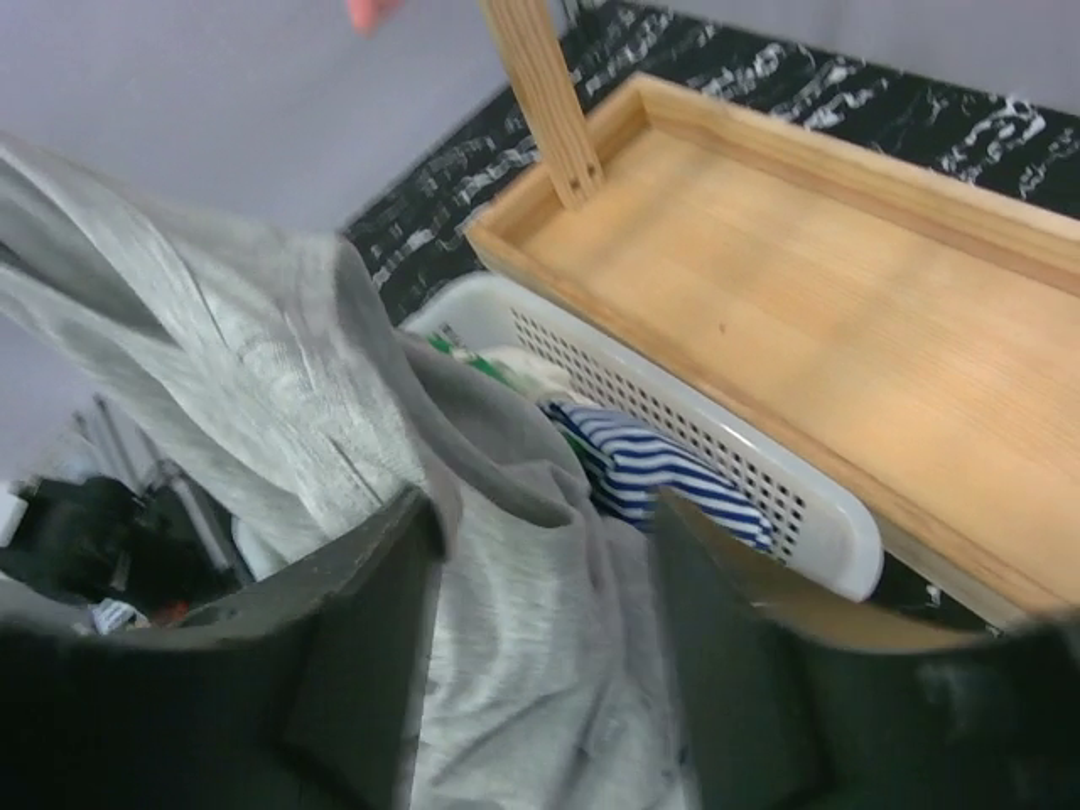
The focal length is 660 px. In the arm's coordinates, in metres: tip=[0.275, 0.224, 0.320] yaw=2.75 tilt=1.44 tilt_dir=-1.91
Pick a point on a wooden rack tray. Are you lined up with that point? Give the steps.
Wooden rack tray: pixel (874, 307)
Where the gripper would land if lowered straight down: (720, 701)
Gap right in the image ≈ 0.149 m
Gap up in the image ≈ 0.260 m
Image right, in the arm's axes = (cos(yaw), sin(yaw)) = (cos(2.75), sin(2.75)) = (-0.924, 0.382)
Image up, in the arm's axes = (-sin(yaw), cos(yaw)) = (-0.382, -0.924)
Move = gap right × image right + gap up × image up = 0.149 × (-0.924, 0.382) + 0.260 × (-0.382, -0.924) = (-0.237, -0.183) m
New position = tip + move = (0.275, 0.224) + (-0.237, -0.183) = (0.038, 0.041) m
Distance to move = √((-0.237)² + (-0.183)²) = 0.299 m
Lined up (within 0.02 m)? 0.299 ≥ 0.02, so no
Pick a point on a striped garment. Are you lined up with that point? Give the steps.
Striped garment: pixel (628, 459)
Where the gripper would land if lowered straight down: (720, 701)
Gap right in the image ≈ -0.020 m
Gap up in the image ≈ 0.111 m
Image right, in the arm's axes = (cos(yaw), sin(yaw)) = (cos(2.75), sin(2.75)) = (-0.924, 0.382)
Image up, in the arm's axes = (-sin(yaw), cos(yaw)) = (-0.382, -0.924)
Move = gap right × image right + gap up × image up = -0.020 × (-0.924, 0.382) + 0.111 × (-0.382, -0.924) = (-0.024, -0.110) m
New position = tip + move = (0.275, 0.224) + (-0.024, -0.110) = (0.251, 0.114) m
Distance to move = √((-0.024)² + (-0.110)²) = 0.113 m
Lined up (within 0.02 m)? 0.113 ≥ 0.02, so no
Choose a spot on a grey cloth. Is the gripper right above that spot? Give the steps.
Grey cloth: pixel (242, 336)
Where the gripper would land if lowered straight down: (720, 701)
Gap right in the image ≈ -0.050 m
Gap up in the image ≈ 0.026 m
Image right, in the arm's axes = (cos(yaw), sin(yaw)) = (cos(2.75), sin(2.75)) = (-0.924, 0.382)
Image up, in the arm's axes = (-sin(yaw), cos(yaw)) = (-0.382, -0.924)
Move = gap right × image right + gap up × image up = -0.050 × (-0.924, 0.382) + 0.026 × (-0.382, -0.924) = (0.036, -0.043) m
New position = tip + move = (0.275, 0.224) + (0.036, -0.043) = (0.311, 0.181) m
Distance to move = √(0.036² + (-0.043)²) = 0.056 m
Lined up (within 0.02 m)? 0.056 ≥ 0.02, so no
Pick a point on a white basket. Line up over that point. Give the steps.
White basket: pixel (827, 535)
Where the gripper would land if lowered straight down: (720, 701)
Gap right in the image ≈ 0.075 m
Gap up in the image ≈ 0.065 m
Image right, in the arm's axes = (cos(yaw), sin(yaw)) = (cos(2.75), sin(2.75)) = (-0.924, 0.382)
Image up, in the arm's axes = (-sin(yaw), cos(yaw)) = (-0.382, -0.924)
Move = gap right × image right + gap up × image up = 0.075 × (-0.924, 0.382) + 0.065 × (-0.382, -0.924) = (-0.094, -0.031) m
New position = tip + move = (0.275, 0.224) + (-0.094, -0.031) = (0.181, 0.193) m
Distance to move = √((-0.094)² + (-0.031)²) = 0.099 m
Lined up before moving (within 0.02 m)? 0.099 ≥ 0.02, so no
